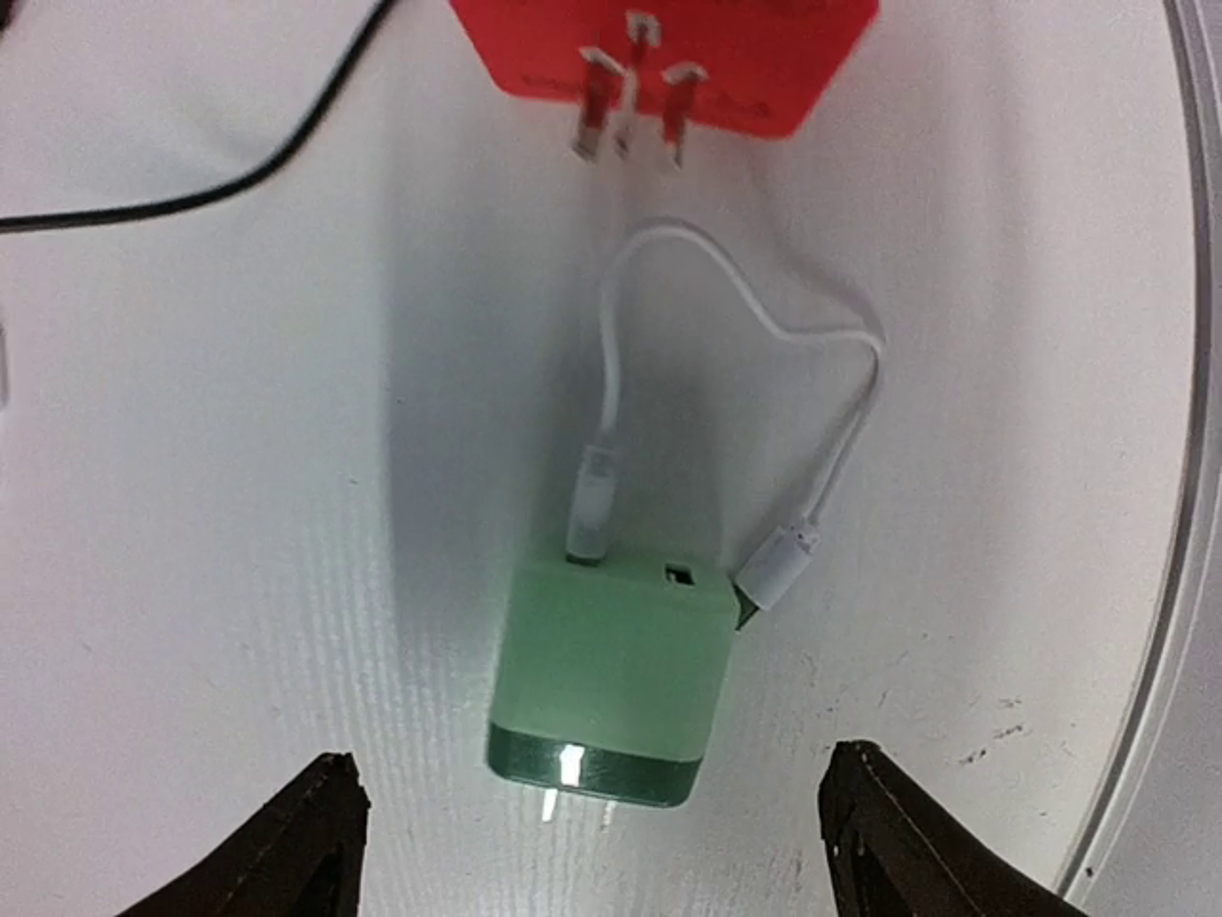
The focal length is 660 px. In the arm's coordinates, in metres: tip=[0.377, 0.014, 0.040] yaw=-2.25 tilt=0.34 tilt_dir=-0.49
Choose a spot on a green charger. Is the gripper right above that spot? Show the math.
Green charger: at (608, 669)
Where the gripper would land: (599, 738)
Error right in the picture ≈ 0.001 m
Error up in the picture ≈ 0.014 m
Picture right, in the arm's axes = (cos(yaw), sin(yaw)) = (cos(-2.25), sin(-2.25)) = (-0.628, -0.778)
Picture up, in the arm's axes = (-sin(yaw), cos(yaw)) = (0.778, -0.628)
Move = error right × picture right + error up × picture up = 0.001 × (-0.628, -0.778) + 0.014 × (0.778, -0.628) = (0.010, -0.010) m
Target = tip + move = (0.377, 0.014) + (0.010, -0.010) = (0.387, 0.004) m
Distance to move = √(0.010² + (-0.010)²) = 0.014 m
Lined up (within 0.02 m)? 0.014 < 0.02, so yes
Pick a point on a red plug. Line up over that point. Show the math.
Red plug: at (745, 67)
Where the gripper would land: (599, 738)
Error right in the picture ≈ 0.024 m
Error up in the picture ≈ 0.112 m
Picture right, in the arm's axes = (cos(yaw), sin(yaw)) = (cos(-2.25), sin(-2.25)) = (-0.628, -0.778)
Picture up, in the arm's axes = (-sin(yaw), cos(yaw)) = (0.778, -0.628)
Move = error right × picture right + error up × picture up = 0.024 × (-0.628, -0.778) + 0.112 × (0.778, -0.628) = (0.072, -0.089) m
Target = tip + move = (0.377, 0.014) + (0.072, -0.089) = (0.449, -0.075) m
Distance to move = √(0.072² + (-0.089)²) = 0.114 m
Already lined up (within 0.02 m)? 0.114 ≥ 0.02, so no
